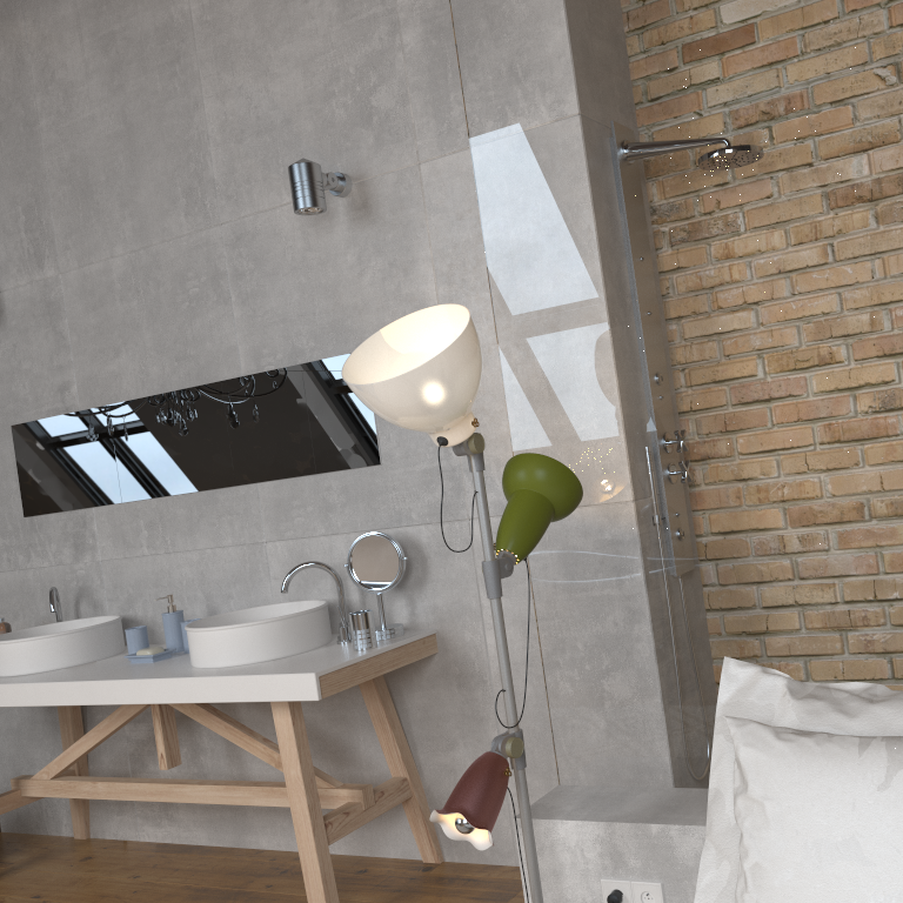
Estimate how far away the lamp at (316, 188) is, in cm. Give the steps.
Edges: (290, 185), (352, 185)
Real size ~ 19.8 cm
Apparent size = 352 - 290 = 62 px
Focal length ~ 1040 px
Depth = focal length * real size / apparent size = 1040 * 19.8 / 62 = 332.1 cm
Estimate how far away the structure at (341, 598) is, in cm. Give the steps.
Edges: (281, 583), (350, 639)
Real size ~ 28.9 cm
Apparent size = sqrt((350 - 281)**2 + (639 - 583)**2) = 89 px
Depth = focal length * real size / apparent size = 1040 * 28.9 / 89 = 337.7 cm
